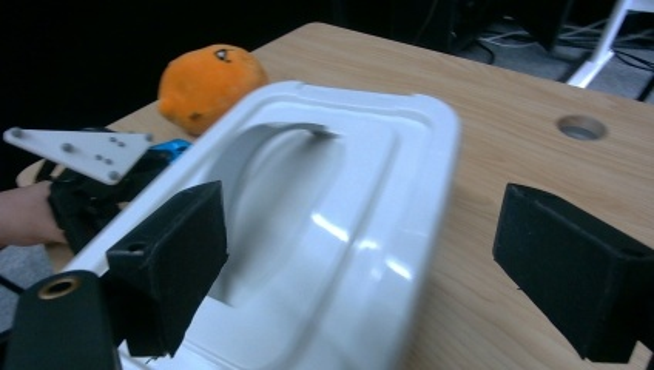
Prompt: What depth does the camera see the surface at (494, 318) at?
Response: approx. 253 millimetres

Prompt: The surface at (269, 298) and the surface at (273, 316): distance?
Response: approx. 10 millimetres

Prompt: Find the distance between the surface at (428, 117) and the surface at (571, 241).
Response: approx. 154 millimetres

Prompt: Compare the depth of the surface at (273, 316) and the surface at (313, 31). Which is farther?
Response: the surface at (313, 31)

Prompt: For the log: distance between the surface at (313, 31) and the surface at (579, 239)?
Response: approx. 709 millimetres

